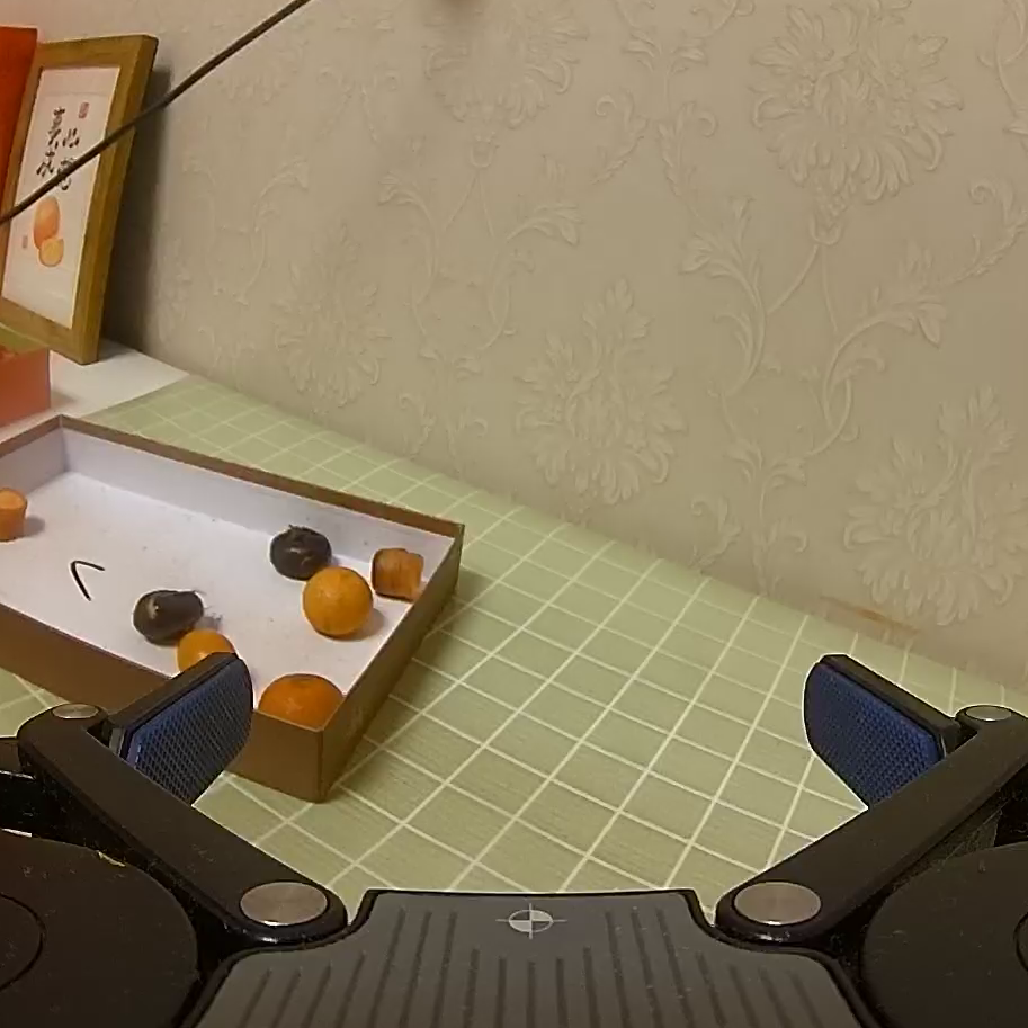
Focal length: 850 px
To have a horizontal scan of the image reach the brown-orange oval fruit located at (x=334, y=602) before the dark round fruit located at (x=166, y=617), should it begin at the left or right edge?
Right.

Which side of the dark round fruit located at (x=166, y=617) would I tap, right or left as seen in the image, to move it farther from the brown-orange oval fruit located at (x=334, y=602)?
Right.

